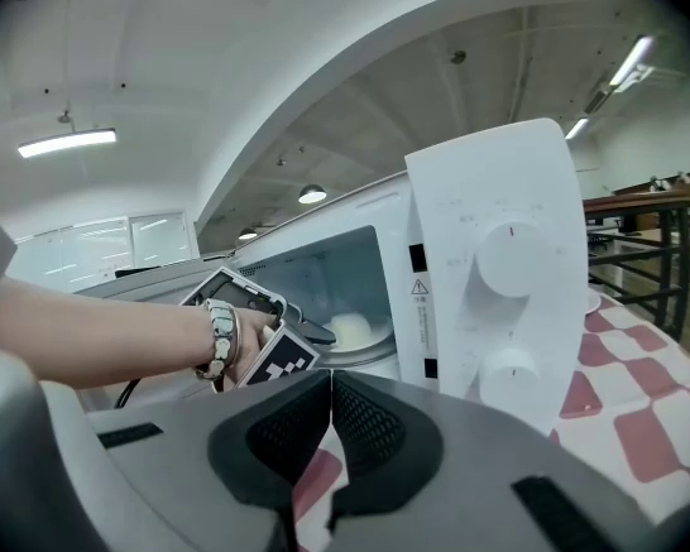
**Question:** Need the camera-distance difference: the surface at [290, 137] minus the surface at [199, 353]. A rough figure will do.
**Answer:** 2.8 m.

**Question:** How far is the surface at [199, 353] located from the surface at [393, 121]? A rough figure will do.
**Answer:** 4.5 m.

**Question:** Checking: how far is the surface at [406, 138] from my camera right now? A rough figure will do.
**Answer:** 3.7 m.

